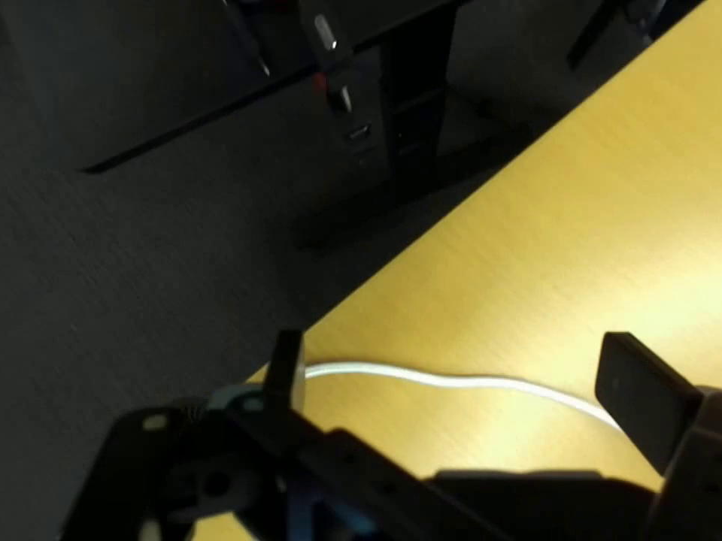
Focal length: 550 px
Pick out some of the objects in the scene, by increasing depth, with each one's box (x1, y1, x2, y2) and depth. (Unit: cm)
- white cable: [305, 361, 620, 431]; 31.2 cm
- black desk: [1, 0, 454, 171]; 34.8 cm

